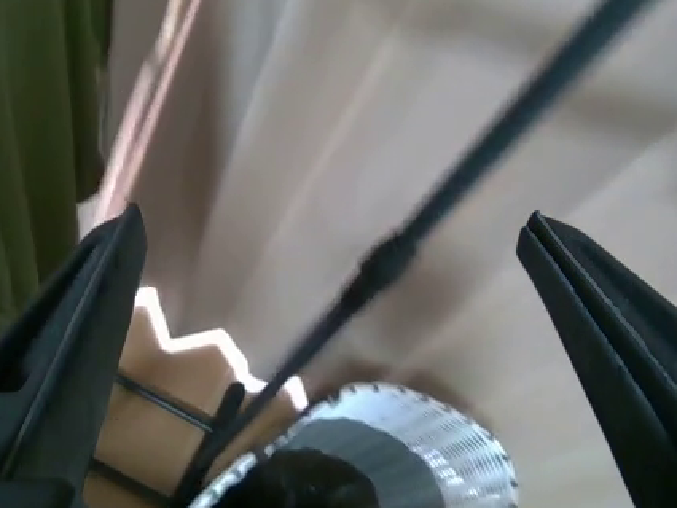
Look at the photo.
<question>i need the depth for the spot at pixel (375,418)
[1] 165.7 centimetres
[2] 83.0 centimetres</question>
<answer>2</answer>
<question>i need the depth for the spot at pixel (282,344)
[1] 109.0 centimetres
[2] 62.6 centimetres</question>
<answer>1</answer>
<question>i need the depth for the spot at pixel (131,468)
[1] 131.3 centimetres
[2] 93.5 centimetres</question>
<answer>2</answer>
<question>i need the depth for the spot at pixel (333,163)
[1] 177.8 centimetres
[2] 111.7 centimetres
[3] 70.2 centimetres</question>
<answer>3</answer>
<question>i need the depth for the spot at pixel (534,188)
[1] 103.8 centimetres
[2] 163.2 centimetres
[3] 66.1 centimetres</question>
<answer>3</answer>
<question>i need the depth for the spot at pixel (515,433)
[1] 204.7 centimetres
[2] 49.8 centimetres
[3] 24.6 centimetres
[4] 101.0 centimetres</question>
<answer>4</answer>
